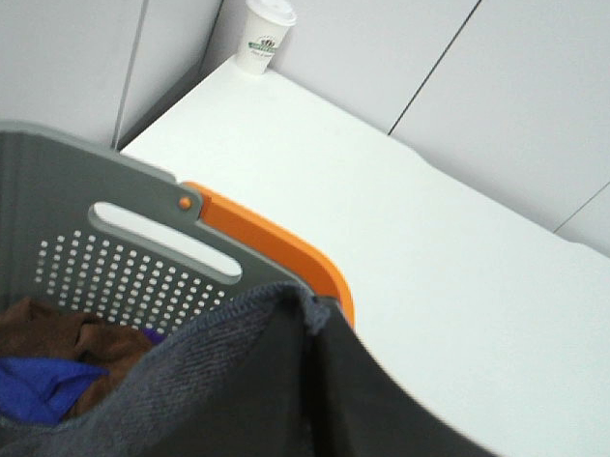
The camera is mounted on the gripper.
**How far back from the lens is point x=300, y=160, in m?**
roughly 0.747 meters

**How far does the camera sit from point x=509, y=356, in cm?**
roughly 64.7 centimeters

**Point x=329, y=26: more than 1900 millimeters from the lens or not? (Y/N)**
N

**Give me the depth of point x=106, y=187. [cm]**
roughly 31.7 centimeters

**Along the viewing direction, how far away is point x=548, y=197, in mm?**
roughly 958 millimeters

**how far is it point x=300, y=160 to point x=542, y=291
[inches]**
roughly 17.7 inches

